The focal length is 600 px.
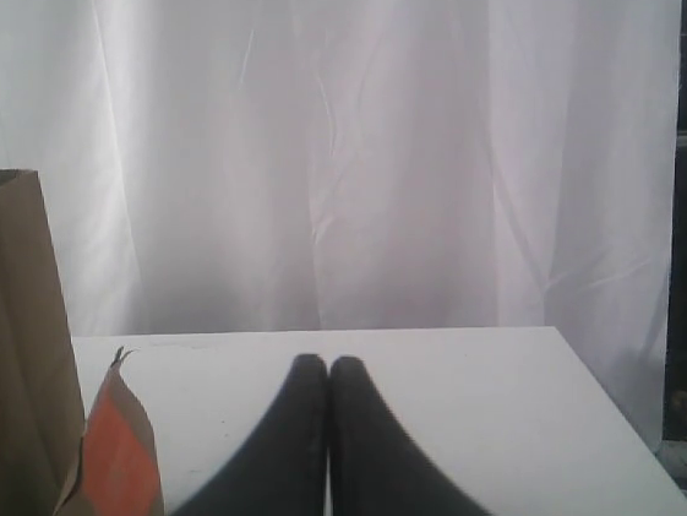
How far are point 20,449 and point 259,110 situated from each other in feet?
1.63

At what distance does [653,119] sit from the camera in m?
0.73

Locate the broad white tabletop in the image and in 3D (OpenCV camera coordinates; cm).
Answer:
[451, 387], at (11.1, 13.4, 63.5)

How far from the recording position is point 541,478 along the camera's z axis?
50.6 centimetres

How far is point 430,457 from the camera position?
533 millimetres

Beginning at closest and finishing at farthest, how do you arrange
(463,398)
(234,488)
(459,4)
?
(234,488), (463,398), (459,4)

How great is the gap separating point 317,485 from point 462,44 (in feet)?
2.35

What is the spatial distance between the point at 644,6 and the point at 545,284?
1.147ft

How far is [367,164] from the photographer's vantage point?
769mm

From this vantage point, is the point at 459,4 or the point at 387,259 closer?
the point at 459,4

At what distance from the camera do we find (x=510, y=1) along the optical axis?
702mm

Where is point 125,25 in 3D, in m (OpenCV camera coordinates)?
(-0.262, -0.280, 0.715)

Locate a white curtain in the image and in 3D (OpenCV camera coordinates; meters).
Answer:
[364,156], at (0.026, -0.130, 0.765)

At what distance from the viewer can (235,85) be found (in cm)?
73.6

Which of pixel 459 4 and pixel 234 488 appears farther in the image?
pixel 459 4

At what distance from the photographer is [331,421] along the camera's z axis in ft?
0.30

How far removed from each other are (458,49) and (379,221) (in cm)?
23.1

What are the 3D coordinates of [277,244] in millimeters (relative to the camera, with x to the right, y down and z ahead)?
(-89, -18, 806)

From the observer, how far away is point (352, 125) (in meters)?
0.75
